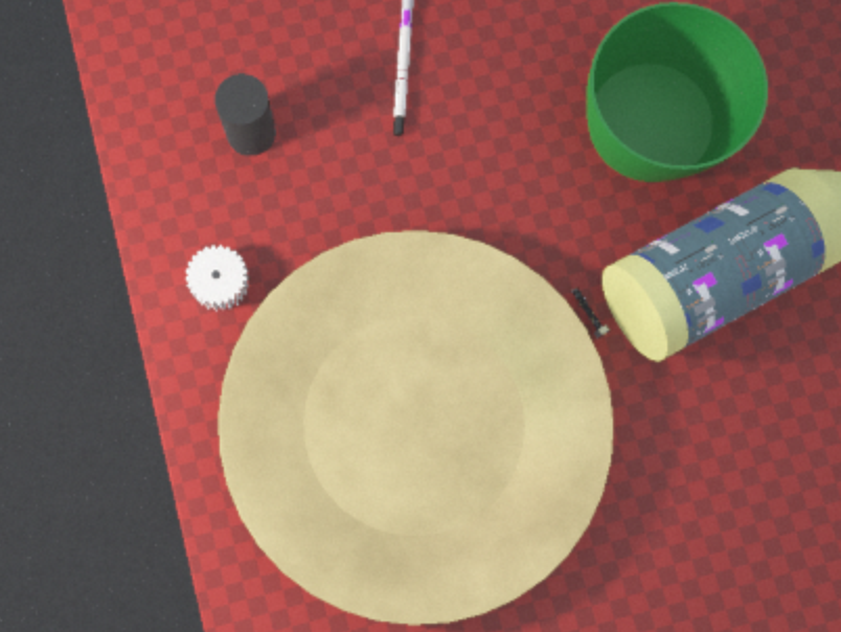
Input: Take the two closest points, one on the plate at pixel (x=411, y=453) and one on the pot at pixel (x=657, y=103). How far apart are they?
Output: 9.2 cm
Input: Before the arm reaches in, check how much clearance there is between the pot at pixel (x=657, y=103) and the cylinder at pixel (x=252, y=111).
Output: 20.9 cm
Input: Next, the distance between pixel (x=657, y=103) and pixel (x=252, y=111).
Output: 28.7 cm
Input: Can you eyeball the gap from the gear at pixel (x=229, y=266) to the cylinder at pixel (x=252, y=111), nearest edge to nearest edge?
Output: 7.3 cm
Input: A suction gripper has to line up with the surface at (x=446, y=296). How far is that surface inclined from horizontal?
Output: 18°
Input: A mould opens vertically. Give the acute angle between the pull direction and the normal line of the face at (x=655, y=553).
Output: 0°
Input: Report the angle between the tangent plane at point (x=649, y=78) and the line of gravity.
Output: 90°
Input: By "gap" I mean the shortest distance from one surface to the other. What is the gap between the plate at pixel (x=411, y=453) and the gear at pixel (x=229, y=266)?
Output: 1.7 cm
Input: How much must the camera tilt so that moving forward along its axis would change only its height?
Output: 13°
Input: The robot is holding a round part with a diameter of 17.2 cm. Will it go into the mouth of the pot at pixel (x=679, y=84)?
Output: Nope
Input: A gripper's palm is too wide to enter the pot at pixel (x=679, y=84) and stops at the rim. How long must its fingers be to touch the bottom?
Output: 5.4 cm
